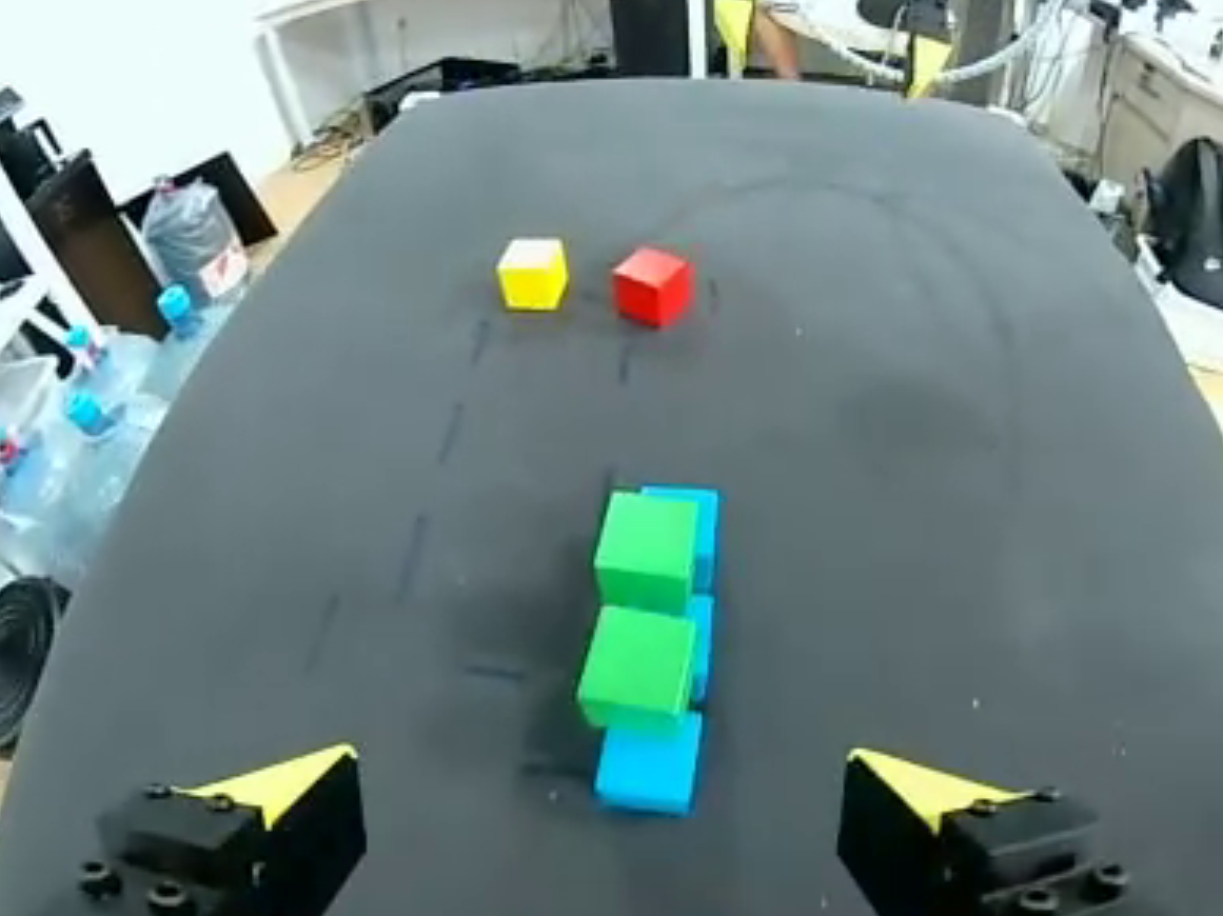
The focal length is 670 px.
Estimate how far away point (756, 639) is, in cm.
25.3
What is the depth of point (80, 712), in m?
0.26
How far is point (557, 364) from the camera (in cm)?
35.1
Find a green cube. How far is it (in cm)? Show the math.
Pixel: (636, 668)
Endpoints: (584, 664), (691, 676)
Size in the image = √((691 - 584)² + (676 - 664)²) = 108 px
Physical size ≈ 3.1 cm
Depth = focal length · physical size / size in the image = 670 · 3.1 / 108 = 19.2 cm
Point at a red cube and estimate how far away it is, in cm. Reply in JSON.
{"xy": [649, 282], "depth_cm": 33.7}
